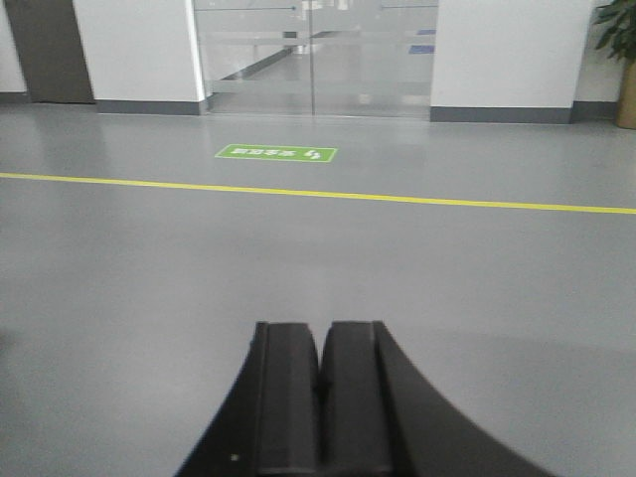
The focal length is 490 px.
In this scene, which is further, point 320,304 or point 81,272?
point 81,272

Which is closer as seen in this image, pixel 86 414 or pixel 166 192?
pixel 86 414

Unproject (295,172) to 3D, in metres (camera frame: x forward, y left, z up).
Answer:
(2.745, 0.111, 0.274)

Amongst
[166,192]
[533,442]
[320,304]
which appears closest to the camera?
[533,442]

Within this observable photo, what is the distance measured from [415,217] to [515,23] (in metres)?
1.866

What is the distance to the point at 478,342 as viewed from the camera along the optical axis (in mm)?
1422

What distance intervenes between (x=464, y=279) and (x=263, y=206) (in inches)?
40.85

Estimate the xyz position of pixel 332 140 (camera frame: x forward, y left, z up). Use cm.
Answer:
(323.2, -11.1, 53.2)

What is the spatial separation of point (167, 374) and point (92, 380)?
0.203 meters

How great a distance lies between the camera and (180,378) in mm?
1356

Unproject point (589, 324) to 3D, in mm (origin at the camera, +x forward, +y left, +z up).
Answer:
(1469, -815, -307)

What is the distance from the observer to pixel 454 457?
90 millimetres

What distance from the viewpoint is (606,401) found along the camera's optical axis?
120.8 cm

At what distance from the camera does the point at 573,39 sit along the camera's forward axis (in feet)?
10.449

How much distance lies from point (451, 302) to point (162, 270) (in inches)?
41.74

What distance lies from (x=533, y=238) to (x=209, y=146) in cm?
211.1

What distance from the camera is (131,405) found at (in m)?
1.274

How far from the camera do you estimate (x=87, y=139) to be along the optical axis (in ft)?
11.637

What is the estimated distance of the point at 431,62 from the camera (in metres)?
3.445

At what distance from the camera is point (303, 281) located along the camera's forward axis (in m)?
1.753

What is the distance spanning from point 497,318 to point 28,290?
1.617 meters

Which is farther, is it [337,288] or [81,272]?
[81,272]

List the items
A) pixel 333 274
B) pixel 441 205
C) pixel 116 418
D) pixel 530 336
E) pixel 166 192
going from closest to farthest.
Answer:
pixel 116 418 < pixel 530 336 < pixel 333 274 < pixel 441 205 < pixel 166 192
